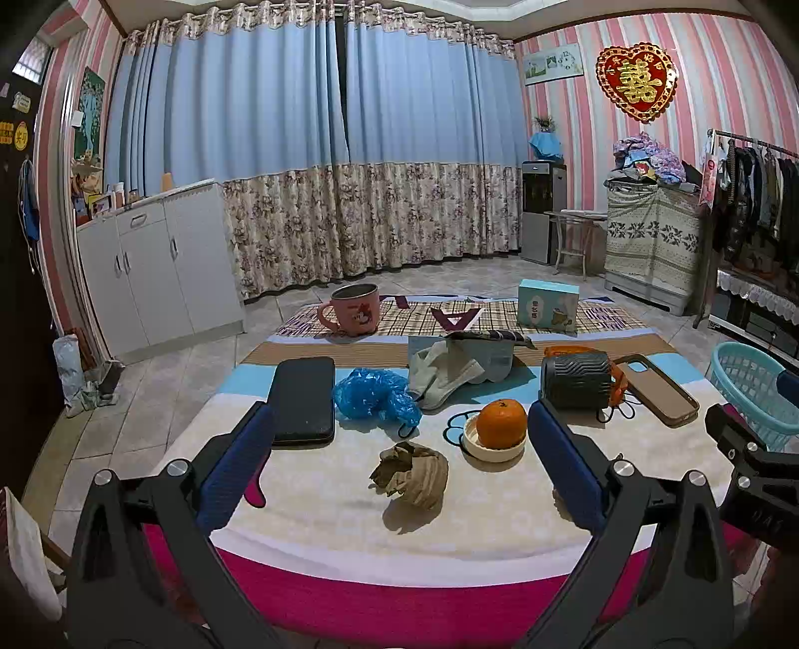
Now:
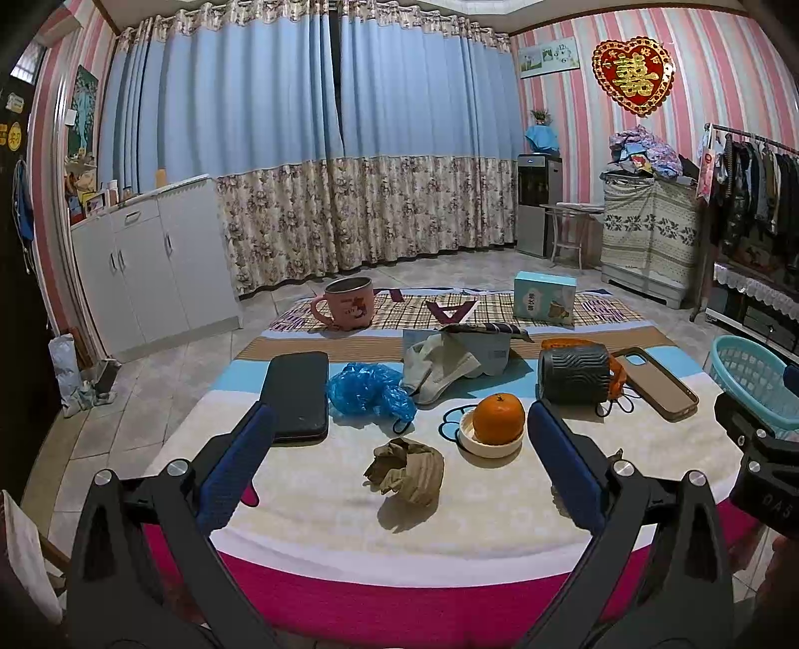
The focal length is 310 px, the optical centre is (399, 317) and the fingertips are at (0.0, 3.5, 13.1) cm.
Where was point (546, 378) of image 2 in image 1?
[548, 385]
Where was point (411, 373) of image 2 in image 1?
[416, 378]
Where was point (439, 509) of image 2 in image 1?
[443, 511]
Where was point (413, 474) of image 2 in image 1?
[418, 476]
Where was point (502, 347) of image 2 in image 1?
[505, 354]
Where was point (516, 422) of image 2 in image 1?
[518, 427]
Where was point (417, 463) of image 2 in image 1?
[422, 466]
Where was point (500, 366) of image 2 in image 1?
[503, 373]
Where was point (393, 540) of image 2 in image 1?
[394, 541]
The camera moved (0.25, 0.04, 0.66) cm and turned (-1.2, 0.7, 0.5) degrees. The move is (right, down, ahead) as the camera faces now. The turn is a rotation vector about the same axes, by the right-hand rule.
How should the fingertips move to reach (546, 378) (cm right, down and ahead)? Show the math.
In image 1: (548, 385)
Lens distortion: too large to triangulate
Estimated depth ≈ 28.3 cm
Right of the camera ≈ 14.9 cm
Down from the camera ≈ 6.1 cm
Offset = (right, down, depth) - fingertips = (14.9, 6.1, 28.3) - (0.0, 3.5, 13.1) = (14.9, 2.6, 15.2) cm
Between the fingers? no
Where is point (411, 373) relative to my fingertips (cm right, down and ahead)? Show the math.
In image 1: (416, 378)
Lens distortion: small
With the camera's turn undone = (416, 378) rotated by (1.2, -0.7, -0.5) degrees = (413, 371)
Shift in x = 413 - 411 = 2 px, too small to triangulate
Estimated depth ≈ 33.1 cm
Right of the camera = (x - centre x) * depth / focal length = (411 - 399) * 33.1 / 310 = 1.3 cm
Down from the camera = (y - centre y) * depth / focal length = (373 - 317) * 33.1 / 310 = 6.0 cm
Offset = (right, down, depth) - fingertips = (1.3, 6.0, 33.1) - (0.0, 3.5, 13.1) = (1.3, 2.5, 20.0) cm
Between the fingers? no
